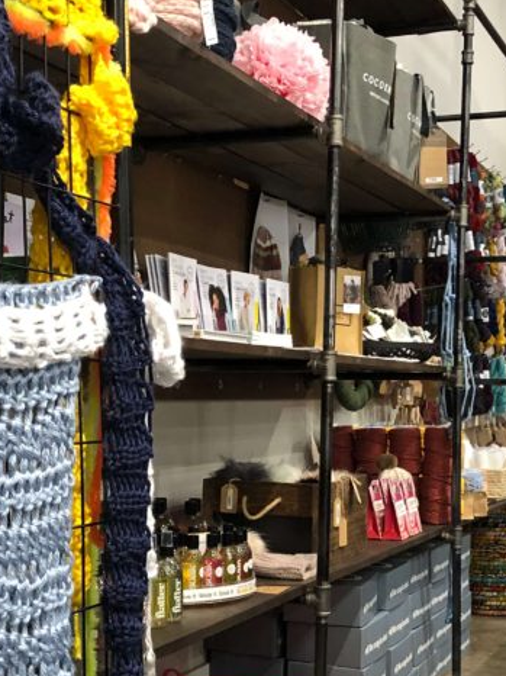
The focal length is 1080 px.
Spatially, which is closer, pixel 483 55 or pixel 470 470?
pixel 470 470

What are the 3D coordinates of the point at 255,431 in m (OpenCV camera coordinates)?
(0.01, 0.30, 3.42)

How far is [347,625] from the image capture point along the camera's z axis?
2.99 meters

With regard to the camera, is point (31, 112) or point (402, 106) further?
point (402, 106)

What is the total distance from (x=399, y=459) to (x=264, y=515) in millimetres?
990

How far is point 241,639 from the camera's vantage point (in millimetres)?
3052

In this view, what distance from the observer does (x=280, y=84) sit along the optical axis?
2.53 meters

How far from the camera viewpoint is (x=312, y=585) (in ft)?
8.68

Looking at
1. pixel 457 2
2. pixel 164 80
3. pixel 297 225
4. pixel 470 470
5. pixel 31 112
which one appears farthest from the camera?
pixel 457 2

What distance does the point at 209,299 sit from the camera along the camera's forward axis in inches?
104

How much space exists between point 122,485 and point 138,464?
0.10 feet

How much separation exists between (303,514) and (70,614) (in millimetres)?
1757

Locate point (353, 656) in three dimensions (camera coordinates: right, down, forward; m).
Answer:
(0.28, 0.90, 3.01)

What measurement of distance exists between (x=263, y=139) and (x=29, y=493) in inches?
67.7

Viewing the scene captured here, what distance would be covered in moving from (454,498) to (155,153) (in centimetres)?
165

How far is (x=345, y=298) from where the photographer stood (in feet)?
10.5

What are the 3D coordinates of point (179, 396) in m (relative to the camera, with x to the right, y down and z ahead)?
(-0.20, 0.16, 2.96)

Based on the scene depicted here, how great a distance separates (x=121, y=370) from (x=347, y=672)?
6.46 feet

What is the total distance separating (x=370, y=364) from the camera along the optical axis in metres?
3.04

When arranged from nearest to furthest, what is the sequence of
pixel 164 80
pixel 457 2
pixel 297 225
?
1. pixel 164 80
2. pixel 297 225
3. pixel 457 2

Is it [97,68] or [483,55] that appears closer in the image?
[97,68]

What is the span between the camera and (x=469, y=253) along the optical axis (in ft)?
15.8

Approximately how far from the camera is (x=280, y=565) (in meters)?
2.72
